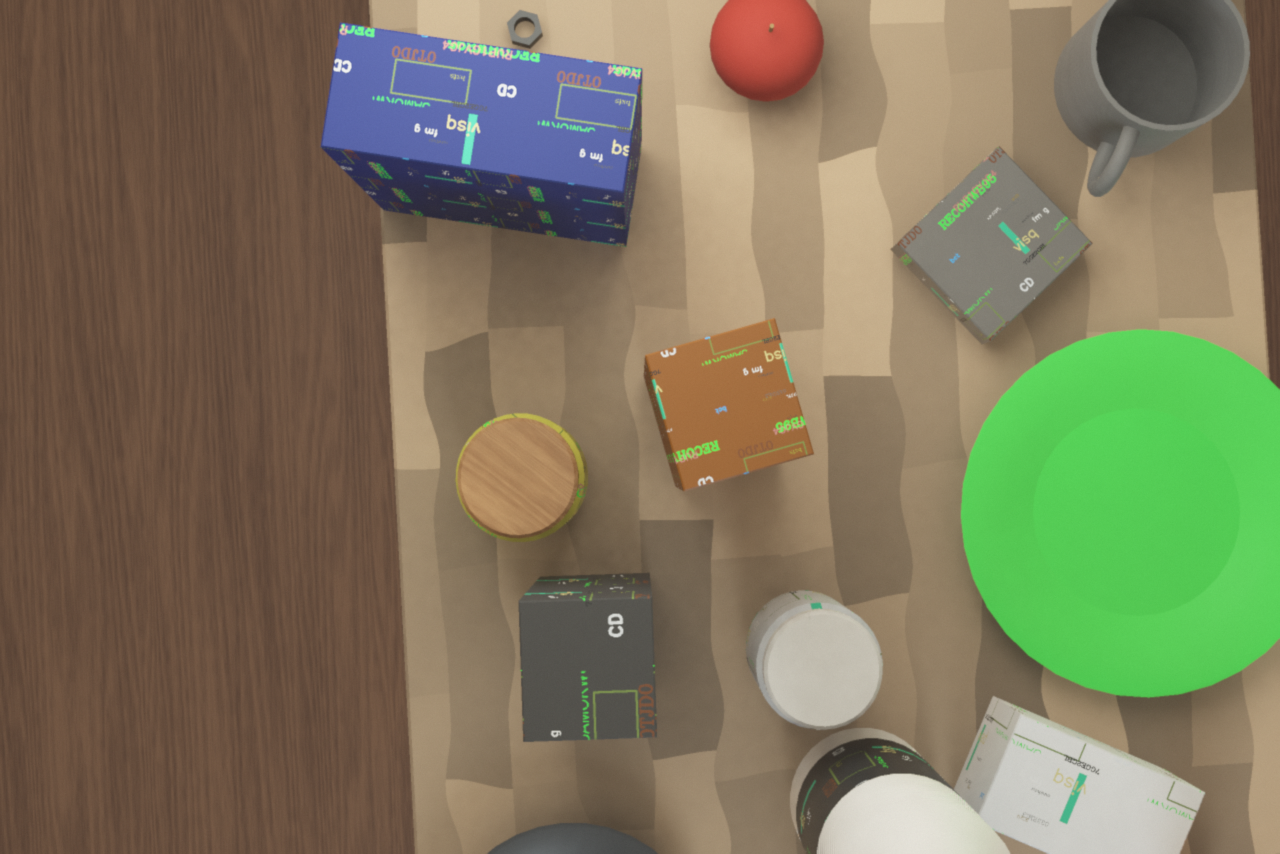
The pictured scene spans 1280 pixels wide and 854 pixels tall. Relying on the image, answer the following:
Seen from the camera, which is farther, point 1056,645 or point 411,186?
point 1056,645

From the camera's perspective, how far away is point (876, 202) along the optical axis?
3.433 ft

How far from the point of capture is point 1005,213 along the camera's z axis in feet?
3.34

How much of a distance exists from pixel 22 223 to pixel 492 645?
88.8 cm

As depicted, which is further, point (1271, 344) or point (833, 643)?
point (1271, 344)

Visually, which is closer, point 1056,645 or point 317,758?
point 1056,645

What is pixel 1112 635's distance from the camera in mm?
1032

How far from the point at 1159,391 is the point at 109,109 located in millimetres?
1095

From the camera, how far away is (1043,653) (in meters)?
1.02

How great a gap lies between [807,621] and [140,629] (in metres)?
0.95

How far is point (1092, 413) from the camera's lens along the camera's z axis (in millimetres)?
1038

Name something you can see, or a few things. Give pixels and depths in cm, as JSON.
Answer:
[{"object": "box", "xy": [1071, 789], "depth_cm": 96.2}]

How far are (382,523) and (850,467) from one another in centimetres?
74.2

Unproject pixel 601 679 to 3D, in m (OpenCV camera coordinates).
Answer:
(-0.019, 0.125, 0.850)

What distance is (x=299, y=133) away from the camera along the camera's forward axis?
168.6 centimetres

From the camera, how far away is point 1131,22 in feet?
3.43

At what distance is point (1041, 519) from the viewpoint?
3.406 ft

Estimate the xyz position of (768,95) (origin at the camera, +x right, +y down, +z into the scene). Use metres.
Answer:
(0.075, -0.194, 1.008)
